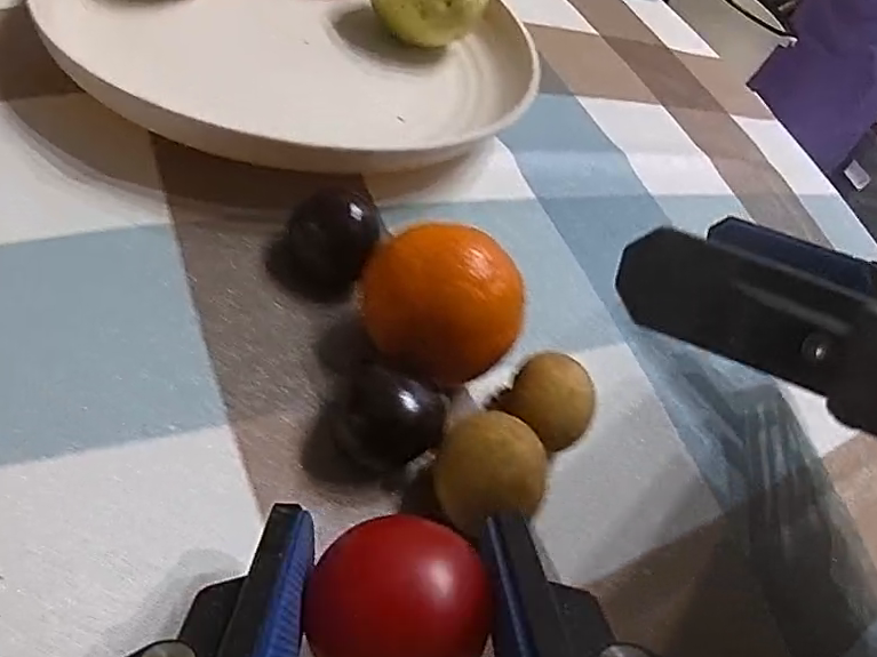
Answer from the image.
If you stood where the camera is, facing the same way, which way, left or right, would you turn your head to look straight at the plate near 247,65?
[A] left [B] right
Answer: A
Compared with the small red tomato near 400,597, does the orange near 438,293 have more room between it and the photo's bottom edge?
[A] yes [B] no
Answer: A
